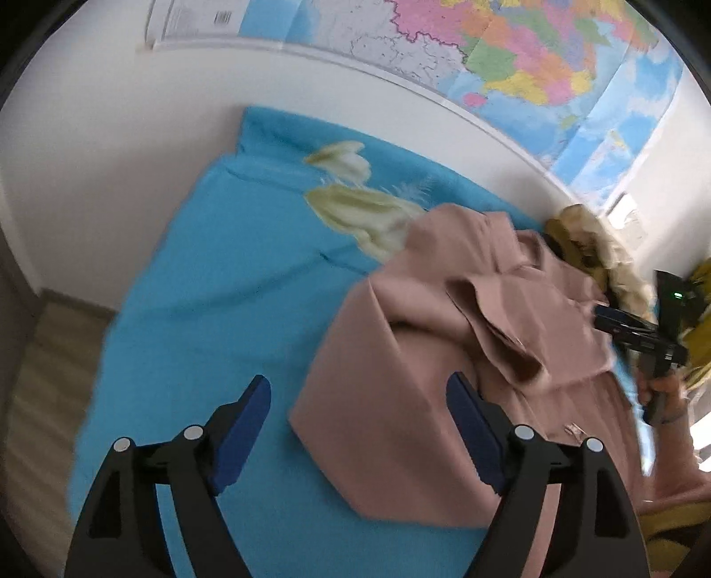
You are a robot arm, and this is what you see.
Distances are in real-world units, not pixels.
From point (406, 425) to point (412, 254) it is 16 centimeters.
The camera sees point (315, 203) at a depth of 26 centimeters.
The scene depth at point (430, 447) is 10 centimeters.
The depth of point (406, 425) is 10 centimeters.
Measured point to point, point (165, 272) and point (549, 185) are 60 centimeters apart.
